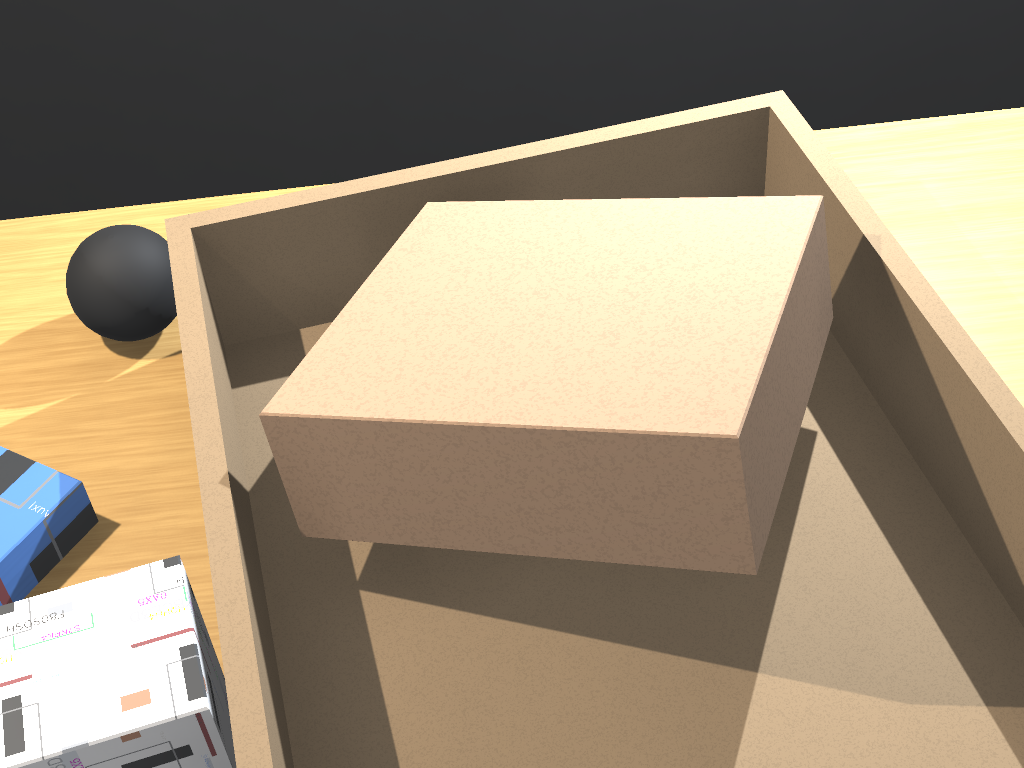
<question>How far into the scene is the box at [566, 381], counting from the camera? Round it.</question>
<answer>20 inches.</answer>
<question>Which has the larger depth value, the spot at pixel [218, 654] or the ball at [122, 283]?</question>
<answer>The ball at [122, 283].</answer>
<question>Please verify whether the lens is less than 10 inches from the spot at pixel [740, 290]. Write 1 for yes and 0 for no.</question>
<answer>0</answer>
<question>At what distance from the camera does the spot at pixel [207, 663] appear? Round it.</question>
<answer>19 inches.</answer>
<question>Estimate how far the spot at pixel [167, 145] lies from the spot at pixel [740, 290] in the physical scene. Round it.</question>
<answer>25 inches.</answer>
<question>Find the distance between the spot at pixel [978, 574] and the camera. Round it.</question>
<answer>22 inches.</answer>
<question>Tell me the distance from the viewpoint to the spot at pixel [167, 145]. Round it.</question>
<answer>41 inches.</answer>
